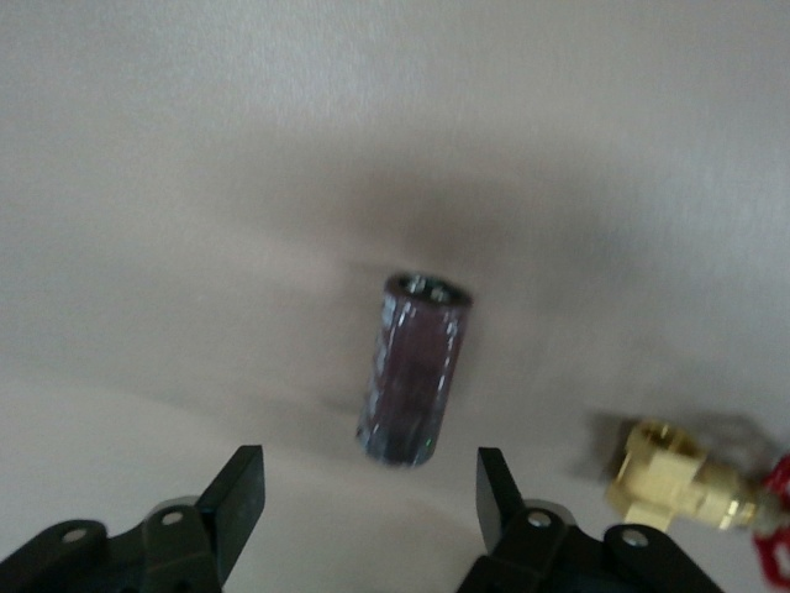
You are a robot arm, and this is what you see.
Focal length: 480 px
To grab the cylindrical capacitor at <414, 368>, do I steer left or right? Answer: Easy: right.
